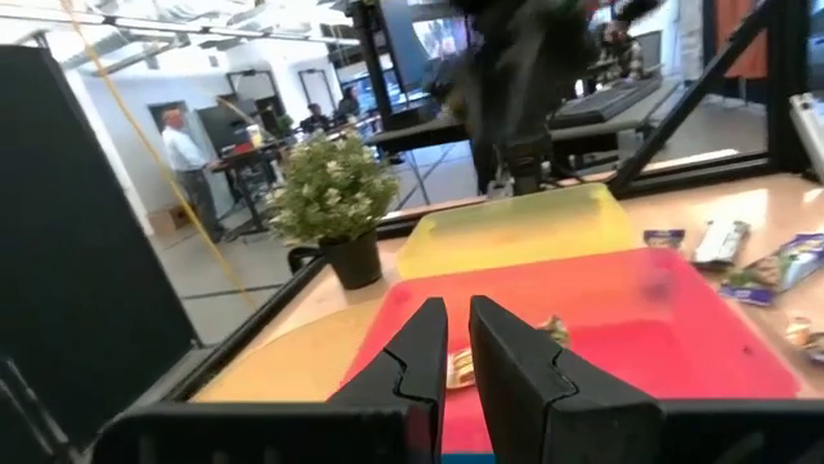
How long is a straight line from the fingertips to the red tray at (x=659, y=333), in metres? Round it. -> 0.31 m
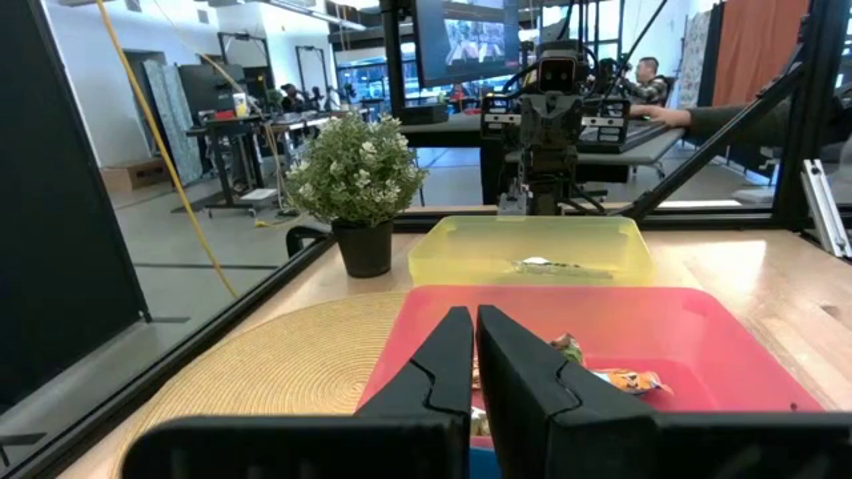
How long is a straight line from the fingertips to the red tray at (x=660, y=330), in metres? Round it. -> 0.33 m
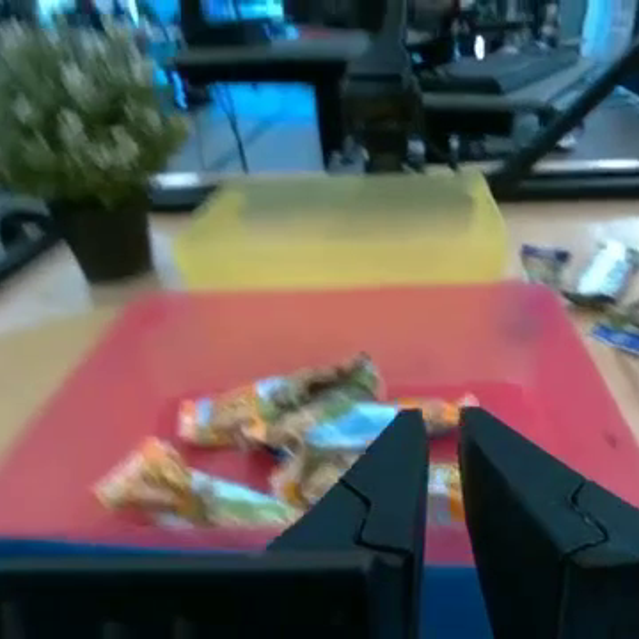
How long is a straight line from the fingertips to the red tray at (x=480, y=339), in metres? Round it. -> 0.26 m
